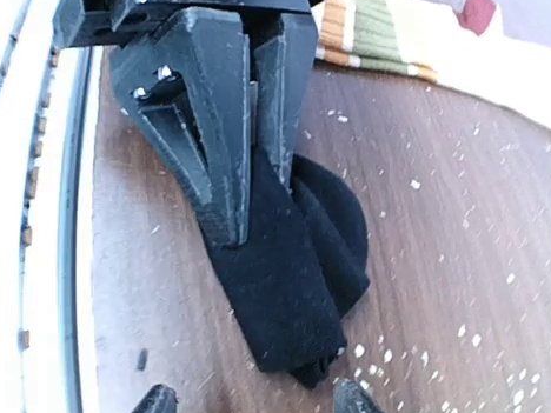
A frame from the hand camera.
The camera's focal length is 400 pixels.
Operator: What's the distance to the spot at (104, 77) from the camera position? Give it in metres. Roughly is fine.
Robot: approximately 0.19 m
Operator: If you measured straight from the spot at (358, 287) to the spot at (114, 324) with a ruler, what would you get? Give it in metres. Roughly is fine.
Robot: approximately 0.09 m
Operator: The spot at (485, 194) and the spot at (67, 150): which one is nearer to the camera?
Robot: the spot at (67, 150)
Operator: Range to the spot at (358, 287)? Give it in metres. Roughly is fine.
Robot: approximately 0.15 m
Operator: distance camera the spot at (114, 324)
Give it in metres. Roughly is fine.
Robot: approximately 0.14 m
Operator: How far off is the spot at (371, 290) from the spot at (485, 194)? Give it in metres. Roughly is fine.
Robot: approximately 0.09 m
Operator: From the camera, how far is the spot at (371, 290)? Give it in metres. Roughly is fine.
Robot: approximately 0.17 m
